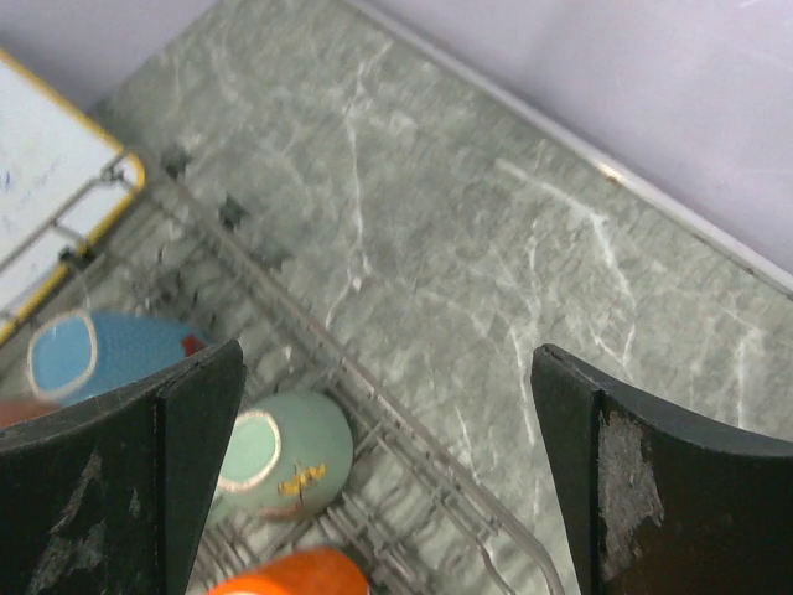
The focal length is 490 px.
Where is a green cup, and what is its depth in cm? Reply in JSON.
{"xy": [288, 464], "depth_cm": 29.0}
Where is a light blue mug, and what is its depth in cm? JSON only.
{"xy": [87, 353], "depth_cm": 28.7}
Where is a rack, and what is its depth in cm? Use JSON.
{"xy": [428, 532], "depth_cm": 32.2}
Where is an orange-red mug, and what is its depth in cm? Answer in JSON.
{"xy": [320, 570], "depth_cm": 27.9}
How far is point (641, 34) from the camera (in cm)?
30.8
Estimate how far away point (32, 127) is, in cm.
42.1
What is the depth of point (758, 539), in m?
0.057
